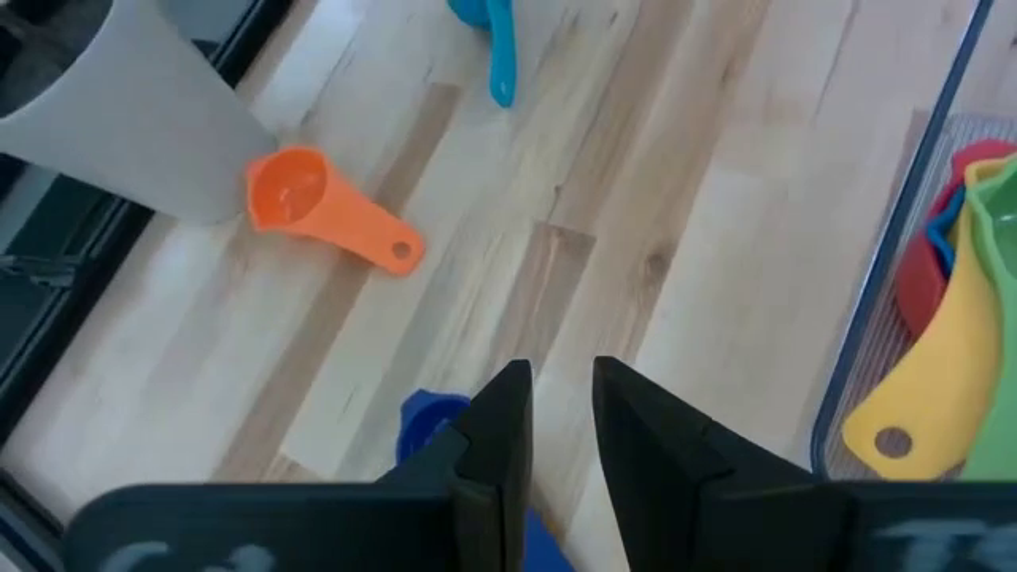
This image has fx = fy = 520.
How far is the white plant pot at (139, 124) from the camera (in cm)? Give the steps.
True size: about 13.6 cm
Opposite edges: (70, 67), (226, 219)
Size in the image = sqrt((226 - 70)^2 + (219 - 67)^2) = 218 px
Distance = focal length * true size / size in the image = 520 * 13.6 / 218 = 32.4 cm
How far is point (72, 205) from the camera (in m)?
0.424
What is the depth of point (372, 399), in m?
0.300
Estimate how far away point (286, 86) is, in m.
0.427
